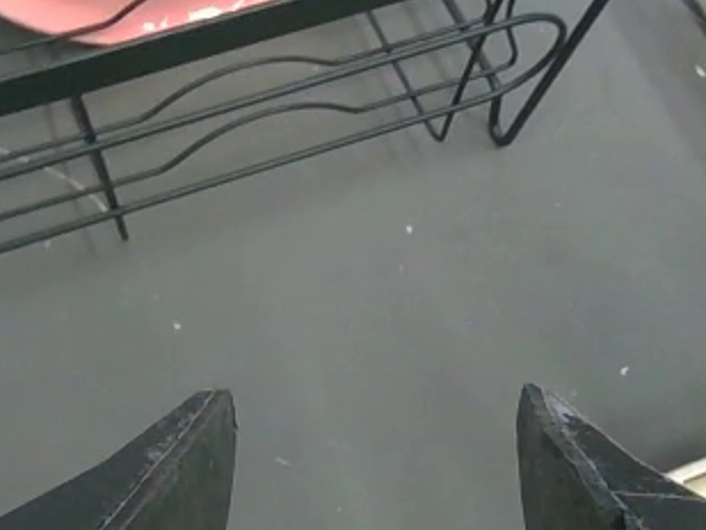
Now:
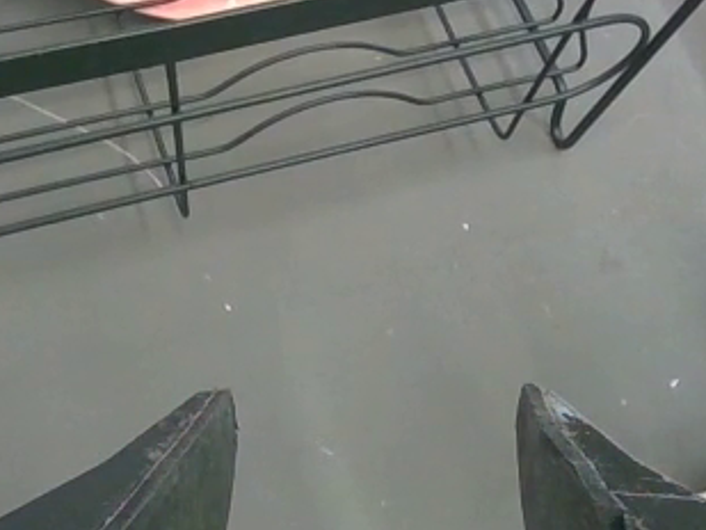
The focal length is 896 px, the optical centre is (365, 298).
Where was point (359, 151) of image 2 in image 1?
[300, 163]
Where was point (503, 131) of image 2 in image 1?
[438, 133]
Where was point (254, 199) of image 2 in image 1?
[198, 217]
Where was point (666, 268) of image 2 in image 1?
[611, 257]
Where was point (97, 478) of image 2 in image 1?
on the gripper
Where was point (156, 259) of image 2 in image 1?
[103, 283]
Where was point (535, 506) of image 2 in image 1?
on the gripper
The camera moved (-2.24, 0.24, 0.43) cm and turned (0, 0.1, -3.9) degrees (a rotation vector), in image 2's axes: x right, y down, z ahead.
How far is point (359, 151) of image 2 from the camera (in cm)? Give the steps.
In image 1: (300, 163)
Lens distortion: small
Corrected for the turn = (300, 163) rotated by (0, -0.1, 3.9) degrees = (308, 159)
Parallax in x = 308 − 359 = -51 px
Pixels from centre = 308 − 365 = -57 px
Depth = (focal length × move right − pixels from centre × move ahead) / parallax = (896 × (-2.24) − (-57) × 0.43) / (-51) = (-2007.04 − (-24.51)) / (-51) = -1982.53 / (-51) = 38.9 cm
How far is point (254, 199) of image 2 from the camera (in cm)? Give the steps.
In image 1: (198, 217)
Lens distortion: small
Corrected for the turn = (198, 217) rotated by (0, -0.1, 3.9) degrees = (202, 206)
Parallax in x = 202 − 254 = -52 px
Pixels from centre = 202 − 365 = -163 px
Depth = (focal length × move right − pixels from centre × move ahead) / parallax = (896 × (-2.24) − (-163) × 0.43) / (-52) = (-2007.04 − (-70.09)) / (-52) = -1936.95 / (-52) = 37.2 cm
